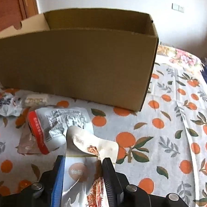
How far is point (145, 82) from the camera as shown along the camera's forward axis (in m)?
0.180

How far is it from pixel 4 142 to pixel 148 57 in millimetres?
230

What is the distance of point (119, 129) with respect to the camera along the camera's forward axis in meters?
0.198

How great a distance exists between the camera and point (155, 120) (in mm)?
213

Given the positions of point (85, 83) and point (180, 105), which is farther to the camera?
point (180, 105)

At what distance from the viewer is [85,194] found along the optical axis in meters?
0.090

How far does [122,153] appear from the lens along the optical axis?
172mm

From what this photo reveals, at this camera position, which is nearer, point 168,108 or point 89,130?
point 89,130

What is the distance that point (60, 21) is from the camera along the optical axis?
1.171ft

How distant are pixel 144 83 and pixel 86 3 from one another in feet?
6.410

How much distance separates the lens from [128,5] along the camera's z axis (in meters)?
1.506

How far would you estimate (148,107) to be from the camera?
0.758 feet

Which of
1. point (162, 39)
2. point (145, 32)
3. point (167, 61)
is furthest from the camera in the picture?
point (162, 39)

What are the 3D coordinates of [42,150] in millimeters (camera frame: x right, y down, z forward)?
(-77, 59, 162)

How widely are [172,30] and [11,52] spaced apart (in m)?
2.001

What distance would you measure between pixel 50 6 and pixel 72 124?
220.9 centimetres

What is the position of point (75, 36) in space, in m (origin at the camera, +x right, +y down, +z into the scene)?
(-0.030, -0.081, 0.156)
